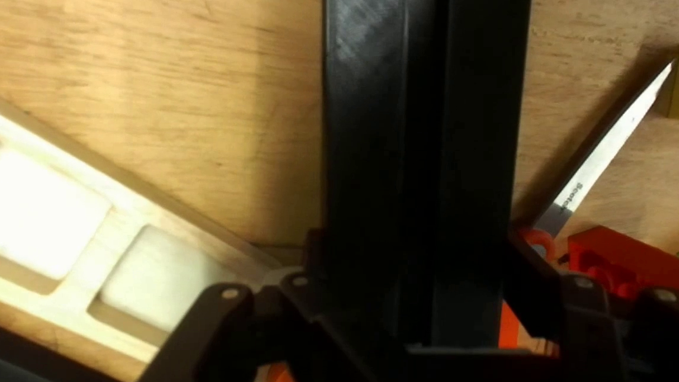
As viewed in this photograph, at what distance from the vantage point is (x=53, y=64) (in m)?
0.133

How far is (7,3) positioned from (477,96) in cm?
14.1

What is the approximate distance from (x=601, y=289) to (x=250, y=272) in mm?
112

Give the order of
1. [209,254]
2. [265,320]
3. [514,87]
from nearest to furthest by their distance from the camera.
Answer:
[265,320], [514,87], [209,254]

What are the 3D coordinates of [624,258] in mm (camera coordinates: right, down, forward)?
(113, 27, 174)

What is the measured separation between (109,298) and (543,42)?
187mm

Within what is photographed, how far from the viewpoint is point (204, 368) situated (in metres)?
0.088

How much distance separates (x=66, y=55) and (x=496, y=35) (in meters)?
0.130

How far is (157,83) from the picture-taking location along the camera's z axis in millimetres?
142

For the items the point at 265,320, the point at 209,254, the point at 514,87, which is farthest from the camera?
the point at 209,254

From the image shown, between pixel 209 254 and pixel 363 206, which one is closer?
pixel 363 206

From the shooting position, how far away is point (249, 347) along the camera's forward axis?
112 mm

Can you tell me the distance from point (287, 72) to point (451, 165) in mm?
64

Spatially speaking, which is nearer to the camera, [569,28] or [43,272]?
[43,272]

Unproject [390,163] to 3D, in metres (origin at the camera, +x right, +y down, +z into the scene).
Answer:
(0.016, -0.009, 0.134)

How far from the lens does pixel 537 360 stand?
0.310ft

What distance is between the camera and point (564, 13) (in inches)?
6.55

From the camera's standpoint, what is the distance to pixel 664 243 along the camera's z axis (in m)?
0.212

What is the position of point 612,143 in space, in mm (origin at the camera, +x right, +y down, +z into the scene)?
(111, -20, 180)

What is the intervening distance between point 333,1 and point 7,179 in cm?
11.6

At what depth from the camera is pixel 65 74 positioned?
135mm

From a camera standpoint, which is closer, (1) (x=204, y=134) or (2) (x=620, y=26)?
(1) (x=204, y=134)

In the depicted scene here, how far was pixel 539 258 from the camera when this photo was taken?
0.140 m
